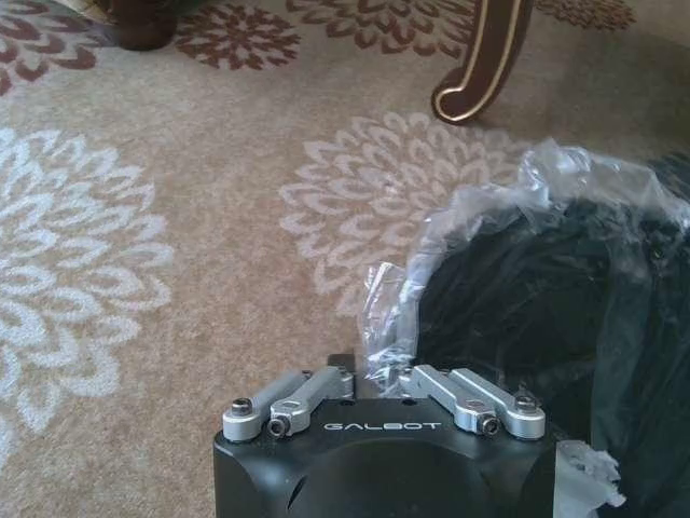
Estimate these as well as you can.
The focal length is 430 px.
What is the distance between the camera and the surface at (649, 23) (mm)?
around 1020 millimeters

Does the surface at (157, 179) fall at a range of less than 300 millimeters from the camera? Write 1 for yes and 0 for no.
0

Of the surface at (336, 152) and the surface at (119, 408), which is a longer way from the camera?
the surface at (336, 152)

